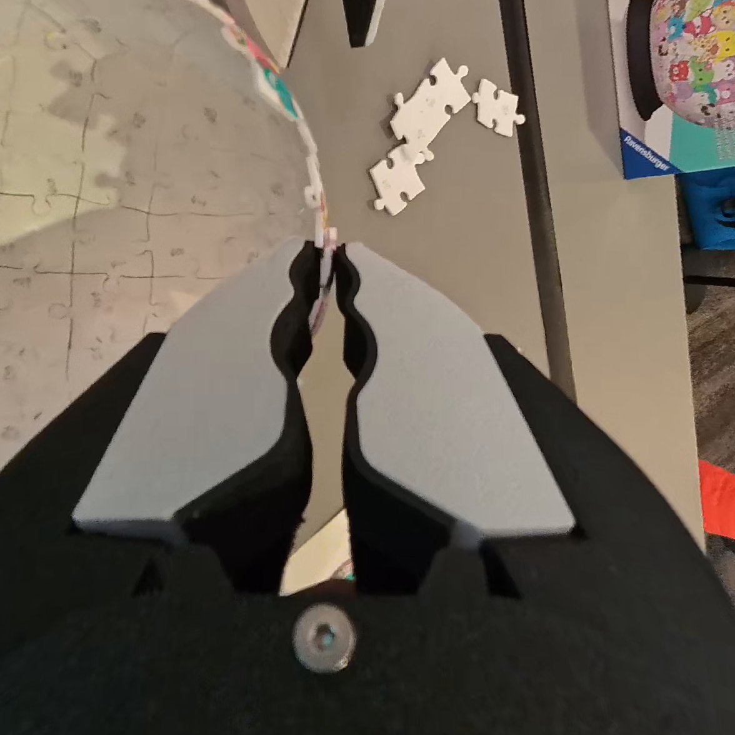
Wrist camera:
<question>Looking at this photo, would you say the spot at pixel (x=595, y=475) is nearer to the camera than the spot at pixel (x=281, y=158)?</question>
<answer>Yes</answer>
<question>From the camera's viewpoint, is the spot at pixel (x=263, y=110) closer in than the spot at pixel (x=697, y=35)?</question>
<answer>Yes</answer>
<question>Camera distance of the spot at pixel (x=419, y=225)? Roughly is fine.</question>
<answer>Approximately 269mm</answer>
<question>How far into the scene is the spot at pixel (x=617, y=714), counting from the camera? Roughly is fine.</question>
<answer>Approximately 52mm</answer>
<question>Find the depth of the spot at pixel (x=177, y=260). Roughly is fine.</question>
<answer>Approximately 175mm</answer>
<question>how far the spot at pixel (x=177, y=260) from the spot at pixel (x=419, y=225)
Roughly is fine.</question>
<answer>Approximately 140mm</answer>
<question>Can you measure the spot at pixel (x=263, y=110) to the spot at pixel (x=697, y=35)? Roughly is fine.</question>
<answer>Approximately 318mm</answer>
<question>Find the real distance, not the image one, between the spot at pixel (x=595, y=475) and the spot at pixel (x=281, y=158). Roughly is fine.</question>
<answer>Approximately 110mm</answer>
